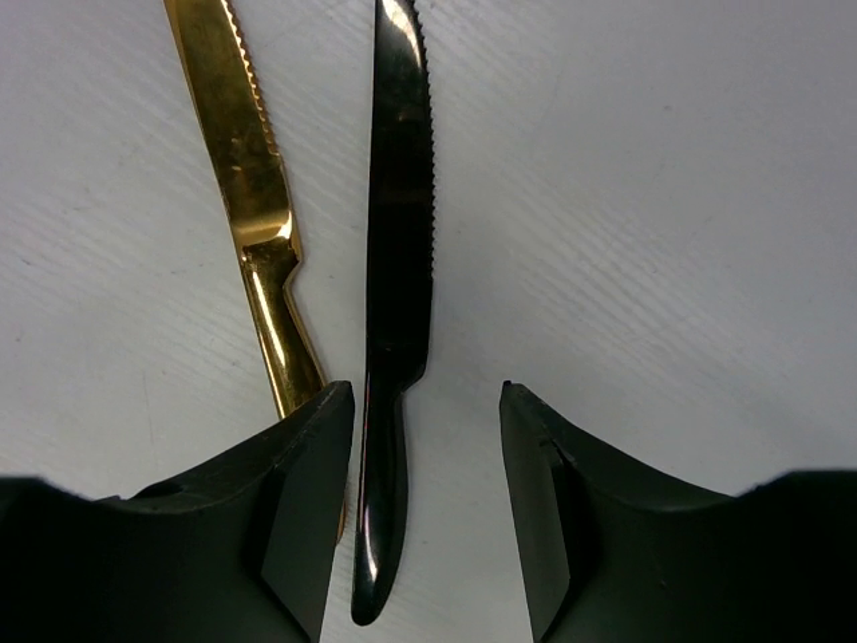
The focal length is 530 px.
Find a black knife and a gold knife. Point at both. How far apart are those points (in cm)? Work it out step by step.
Black knife: pixel (398, 241), depth ≈ 15.4 cm
Gold knife: pixel (252, 176), depth ≈ 14.8 cm
Offset in the image plane ≈ 4.4 cm
Depth offset = 15.4 - 14.8 = 0.6 cm
Distance = √(offset in the image plane² + depth offset²) = √(4.4² + 0.6²) = 4.4 cm
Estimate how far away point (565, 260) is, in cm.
15.8
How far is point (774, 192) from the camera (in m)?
0.153
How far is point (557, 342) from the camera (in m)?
0.166
